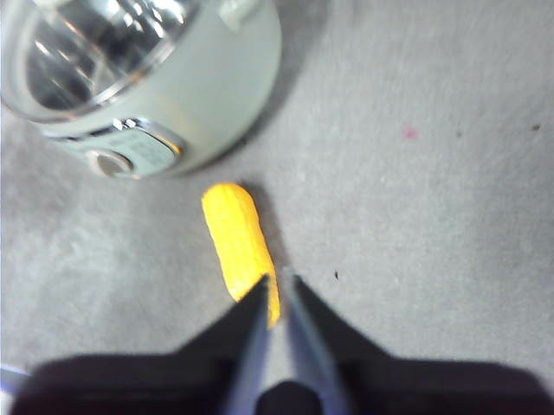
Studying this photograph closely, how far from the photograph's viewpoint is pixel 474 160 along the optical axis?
11.88 inches

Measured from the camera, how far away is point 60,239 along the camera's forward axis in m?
0.45

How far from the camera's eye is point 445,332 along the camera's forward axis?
0.901 feet

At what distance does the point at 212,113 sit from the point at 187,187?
103mm

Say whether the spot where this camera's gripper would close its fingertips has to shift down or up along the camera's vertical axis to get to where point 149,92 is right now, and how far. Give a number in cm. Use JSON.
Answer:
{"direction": "up", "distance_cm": 10.9}

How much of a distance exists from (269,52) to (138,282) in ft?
0.84

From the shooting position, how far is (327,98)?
1.219 feet

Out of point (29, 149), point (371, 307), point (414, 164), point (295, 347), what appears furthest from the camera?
point (29, 149)

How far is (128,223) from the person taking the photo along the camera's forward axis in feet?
1.38

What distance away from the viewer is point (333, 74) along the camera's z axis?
37.7cm

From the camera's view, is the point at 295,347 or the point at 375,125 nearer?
the point at 295,347

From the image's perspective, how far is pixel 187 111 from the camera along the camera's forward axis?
0.32 m

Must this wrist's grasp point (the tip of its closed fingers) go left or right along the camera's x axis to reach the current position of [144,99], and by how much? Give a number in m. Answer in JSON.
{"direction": "left", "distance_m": 0.102}

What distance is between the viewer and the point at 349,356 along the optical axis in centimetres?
7.9

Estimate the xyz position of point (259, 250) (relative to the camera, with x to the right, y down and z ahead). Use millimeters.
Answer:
(-20, 37, 324)

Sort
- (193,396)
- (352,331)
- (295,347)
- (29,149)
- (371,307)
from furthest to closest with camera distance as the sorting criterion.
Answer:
(29,149) → (371,307) → (295,347) → (352,331) → (193,396)

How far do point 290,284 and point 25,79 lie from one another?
1.185ft

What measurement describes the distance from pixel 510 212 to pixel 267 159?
20.9cm

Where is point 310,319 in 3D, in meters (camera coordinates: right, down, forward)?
(0.006, 0.028, 0.095)

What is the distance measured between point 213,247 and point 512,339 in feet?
0.82

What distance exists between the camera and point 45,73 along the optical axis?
38.1cm

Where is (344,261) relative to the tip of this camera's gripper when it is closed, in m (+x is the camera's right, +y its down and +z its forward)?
(0.049, 0.019, 0.185)

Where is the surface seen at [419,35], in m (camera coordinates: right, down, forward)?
(0.122, -0.155, 0.354)

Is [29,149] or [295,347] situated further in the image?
[29,149]

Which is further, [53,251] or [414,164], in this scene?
[53,251]

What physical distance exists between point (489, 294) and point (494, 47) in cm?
20.1

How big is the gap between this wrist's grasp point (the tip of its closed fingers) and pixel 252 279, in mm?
182
